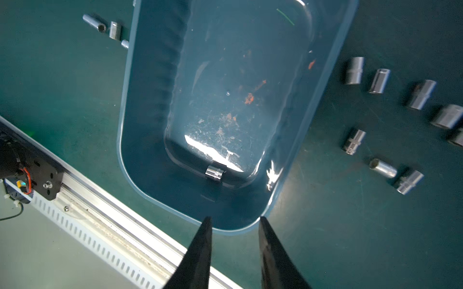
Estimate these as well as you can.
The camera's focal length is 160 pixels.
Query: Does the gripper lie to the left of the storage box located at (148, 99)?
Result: no
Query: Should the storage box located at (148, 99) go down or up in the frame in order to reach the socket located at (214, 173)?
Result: down
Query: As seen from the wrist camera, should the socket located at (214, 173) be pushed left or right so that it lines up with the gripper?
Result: right
